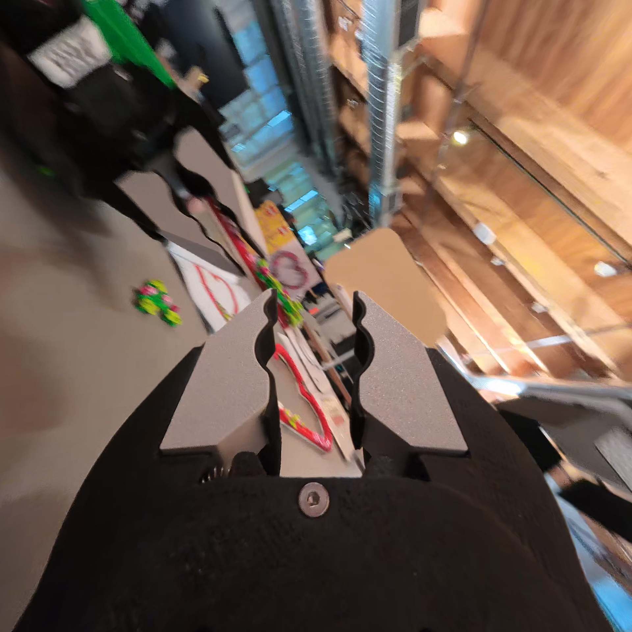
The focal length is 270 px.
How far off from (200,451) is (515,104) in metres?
3.458

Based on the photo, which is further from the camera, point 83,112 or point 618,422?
point 618,422

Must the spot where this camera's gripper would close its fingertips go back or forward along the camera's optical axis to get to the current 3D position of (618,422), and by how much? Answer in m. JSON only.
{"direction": "forward", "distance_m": 0.242}

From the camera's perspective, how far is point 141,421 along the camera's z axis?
69mm

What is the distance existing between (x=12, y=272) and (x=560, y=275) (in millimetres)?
4219

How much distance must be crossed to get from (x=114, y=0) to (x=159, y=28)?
3.218 metres

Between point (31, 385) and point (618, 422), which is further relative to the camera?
point (618, 422)

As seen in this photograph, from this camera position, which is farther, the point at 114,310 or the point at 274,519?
the point at 114,310

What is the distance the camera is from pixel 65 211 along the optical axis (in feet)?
0.669

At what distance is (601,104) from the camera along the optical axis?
6.598 ft

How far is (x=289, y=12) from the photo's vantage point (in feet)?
14.129

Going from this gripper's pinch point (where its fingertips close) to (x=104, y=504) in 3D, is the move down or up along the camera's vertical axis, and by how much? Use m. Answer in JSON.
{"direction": "down", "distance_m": 0.051}

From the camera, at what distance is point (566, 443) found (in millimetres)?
569

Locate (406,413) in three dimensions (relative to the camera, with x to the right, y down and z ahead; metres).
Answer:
(0.024, 0.026, 0.071)

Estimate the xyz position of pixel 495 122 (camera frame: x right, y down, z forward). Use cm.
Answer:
(165.8, -178.6, 244.9)

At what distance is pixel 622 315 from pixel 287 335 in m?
4.002

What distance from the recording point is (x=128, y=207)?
0.173 m

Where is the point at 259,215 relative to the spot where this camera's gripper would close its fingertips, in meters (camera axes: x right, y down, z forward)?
(-0.137, -0.229, 0.486)

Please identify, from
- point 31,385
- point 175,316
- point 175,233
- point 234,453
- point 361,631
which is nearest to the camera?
point 361,631

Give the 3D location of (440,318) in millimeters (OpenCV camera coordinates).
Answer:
(336, 7, 714)

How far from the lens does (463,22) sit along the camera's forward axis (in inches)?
101.76

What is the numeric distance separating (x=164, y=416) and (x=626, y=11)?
125.96 inches

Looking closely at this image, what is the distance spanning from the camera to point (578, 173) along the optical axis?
2097mm

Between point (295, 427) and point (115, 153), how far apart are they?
0.311 metres

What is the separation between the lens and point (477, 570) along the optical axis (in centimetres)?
4.2

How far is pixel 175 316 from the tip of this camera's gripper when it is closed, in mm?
156

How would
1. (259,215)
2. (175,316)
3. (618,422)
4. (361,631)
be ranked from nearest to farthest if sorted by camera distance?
(361,631) < (175,316) < (618,422) < (259,215)
